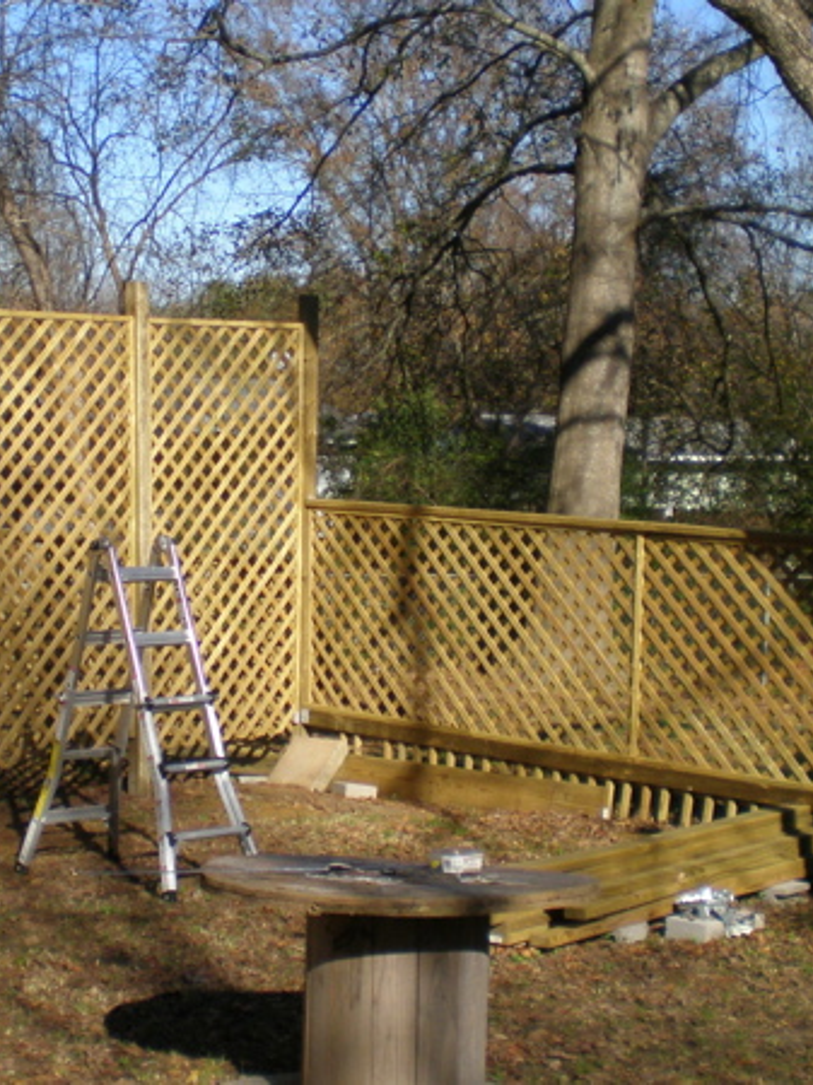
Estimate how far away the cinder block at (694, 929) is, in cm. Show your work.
Endpoints: (663, 927), (725, 932)
Physical size ≈ 21.0 cm
Apparent size = sqrt((725 - 663)^2 + (932 - 927)^2) = 62 px
Focal length ≈ 1650 px
Depth = focal length * physical size / apparent size = 1650 * 21.0 / 62 = 558.9 cm
